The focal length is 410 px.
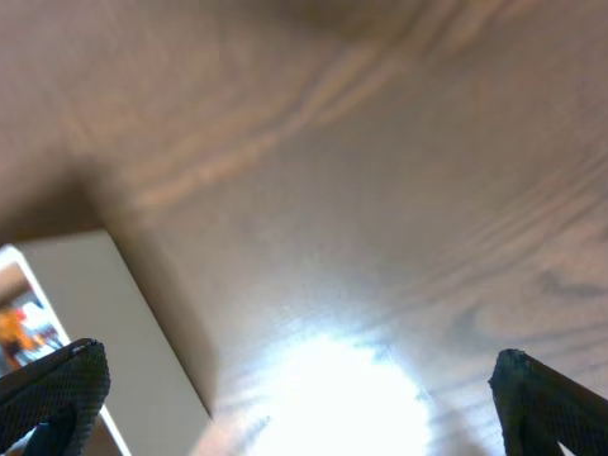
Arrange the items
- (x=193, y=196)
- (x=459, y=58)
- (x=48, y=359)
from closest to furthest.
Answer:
(x=48, y=359) < (x=459, y=58) < (x=193, y=196)

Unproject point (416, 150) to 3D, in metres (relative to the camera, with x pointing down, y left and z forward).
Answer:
(-0.059, -0.085, 0.314)

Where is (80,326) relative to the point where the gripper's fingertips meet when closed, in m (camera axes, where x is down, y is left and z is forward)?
(0.029, 0.142, 0.165)

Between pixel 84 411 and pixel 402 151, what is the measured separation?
277 mm

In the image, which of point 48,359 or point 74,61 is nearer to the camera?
point 48,359

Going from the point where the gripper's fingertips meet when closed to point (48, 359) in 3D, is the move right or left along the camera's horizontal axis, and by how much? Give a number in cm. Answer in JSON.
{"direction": "left", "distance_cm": 5.0}

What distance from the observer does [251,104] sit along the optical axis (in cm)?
32.6

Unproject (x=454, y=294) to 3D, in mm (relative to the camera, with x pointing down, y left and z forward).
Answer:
(51, -116, 320)

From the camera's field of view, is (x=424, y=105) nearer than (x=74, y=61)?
Yes

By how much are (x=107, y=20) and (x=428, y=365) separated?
38.3cm

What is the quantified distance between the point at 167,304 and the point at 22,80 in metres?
0.231

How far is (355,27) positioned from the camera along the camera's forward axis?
0.312 m

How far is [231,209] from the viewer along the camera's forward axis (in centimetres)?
33.5

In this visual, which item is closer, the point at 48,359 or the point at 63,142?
the point at 48,359

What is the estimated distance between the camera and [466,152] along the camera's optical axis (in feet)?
1.017

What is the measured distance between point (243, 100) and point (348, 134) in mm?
88

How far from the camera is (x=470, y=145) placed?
309 mm

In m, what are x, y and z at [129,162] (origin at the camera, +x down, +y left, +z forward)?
(-0.055, 0.146, 0.342)

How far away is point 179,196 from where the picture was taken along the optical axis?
340 mm

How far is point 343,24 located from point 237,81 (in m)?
0.093

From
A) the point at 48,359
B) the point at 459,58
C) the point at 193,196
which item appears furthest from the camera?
the point at 193,196

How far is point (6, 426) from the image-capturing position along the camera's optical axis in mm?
66

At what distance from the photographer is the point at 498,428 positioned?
0.324 m

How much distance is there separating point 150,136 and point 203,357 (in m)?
0.192

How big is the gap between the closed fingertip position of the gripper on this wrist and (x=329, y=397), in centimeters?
26.6

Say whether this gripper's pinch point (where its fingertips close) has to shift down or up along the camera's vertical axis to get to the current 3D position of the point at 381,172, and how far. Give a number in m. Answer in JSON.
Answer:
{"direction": "up", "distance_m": 0.077}

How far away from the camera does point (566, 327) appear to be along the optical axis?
1.022 ft
